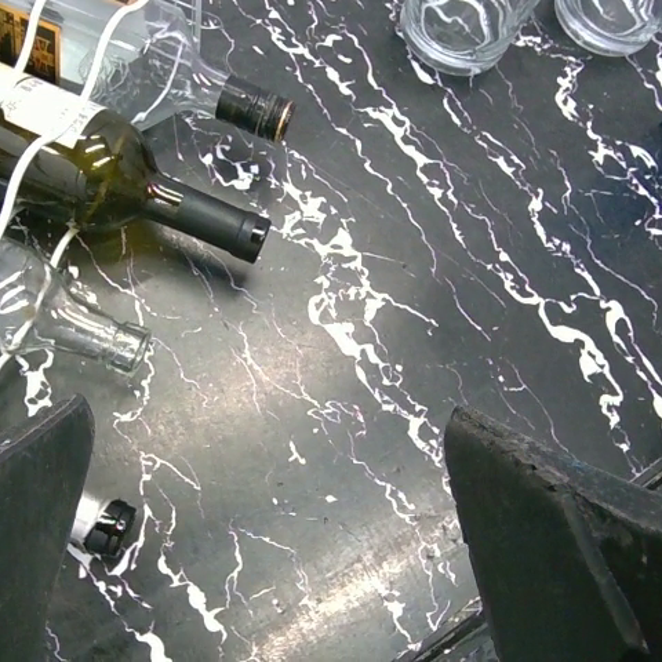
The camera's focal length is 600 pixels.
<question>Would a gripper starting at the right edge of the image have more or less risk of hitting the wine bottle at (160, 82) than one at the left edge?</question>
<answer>less</answer>
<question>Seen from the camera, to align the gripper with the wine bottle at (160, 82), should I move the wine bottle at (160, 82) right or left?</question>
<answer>right</answer>
